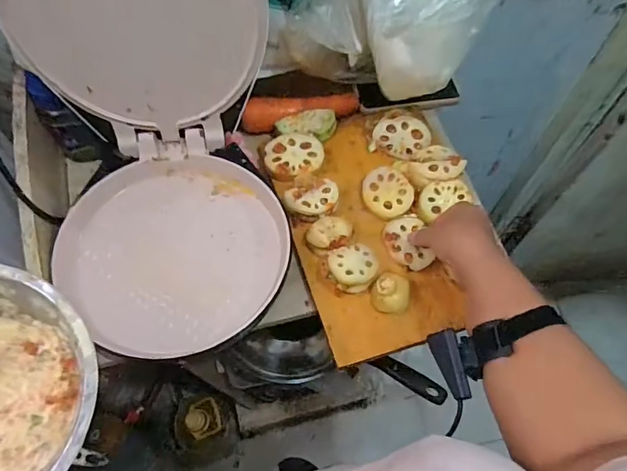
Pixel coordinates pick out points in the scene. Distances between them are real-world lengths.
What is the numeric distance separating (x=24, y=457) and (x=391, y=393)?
3.729ft

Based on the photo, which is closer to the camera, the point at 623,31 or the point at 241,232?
the point at 241,232

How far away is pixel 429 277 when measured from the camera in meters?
0.559

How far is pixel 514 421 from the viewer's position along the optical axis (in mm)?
357

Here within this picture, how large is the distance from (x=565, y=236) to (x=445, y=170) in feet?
2.755

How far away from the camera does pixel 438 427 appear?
1.225 meters

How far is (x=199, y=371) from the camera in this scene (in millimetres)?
902

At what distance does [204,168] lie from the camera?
60.7 cm

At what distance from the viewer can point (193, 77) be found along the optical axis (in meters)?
0.554

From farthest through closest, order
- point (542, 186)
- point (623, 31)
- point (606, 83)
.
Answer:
point (542, 186), point (606, 83), point (623, 31)

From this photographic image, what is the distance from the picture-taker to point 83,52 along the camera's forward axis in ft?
1.710

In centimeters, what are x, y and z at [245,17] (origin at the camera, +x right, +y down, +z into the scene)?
(-7.4, -23.4, 51.9)

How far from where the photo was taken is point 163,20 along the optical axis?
51.4cm

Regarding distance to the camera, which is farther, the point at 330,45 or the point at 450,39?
the point at 330,45

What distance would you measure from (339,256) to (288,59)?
0.277 m

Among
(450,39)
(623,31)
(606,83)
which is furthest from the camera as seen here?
(606,83)

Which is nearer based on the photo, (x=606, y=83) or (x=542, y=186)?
(x=606, y=83)

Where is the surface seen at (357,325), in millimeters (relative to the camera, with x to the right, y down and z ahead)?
(54, 112, 536)

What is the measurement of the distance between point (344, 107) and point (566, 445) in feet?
1.780

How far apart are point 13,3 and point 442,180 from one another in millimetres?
509

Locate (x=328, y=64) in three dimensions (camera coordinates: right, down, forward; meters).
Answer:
(0.022, -0.232, 0.649)

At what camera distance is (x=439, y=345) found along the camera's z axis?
17.38 inches

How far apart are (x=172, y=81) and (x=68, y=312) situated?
314 mm
